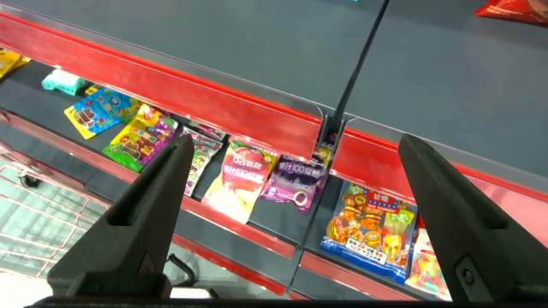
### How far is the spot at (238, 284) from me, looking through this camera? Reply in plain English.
Depth: 944 millimeters.

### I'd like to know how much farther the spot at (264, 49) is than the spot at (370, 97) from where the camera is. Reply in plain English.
by 38 millimeters

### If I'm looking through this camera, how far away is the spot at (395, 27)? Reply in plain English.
The depth is 251 millimeters.

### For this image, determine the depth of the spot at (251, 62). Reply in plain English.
Depth: 231 millimeters.

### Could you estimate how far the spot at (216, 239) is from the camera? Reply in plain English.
It's roughly 890 millimeters from the lens.

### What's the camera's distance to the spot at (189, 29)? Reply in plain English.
261 millimeters, roughly.

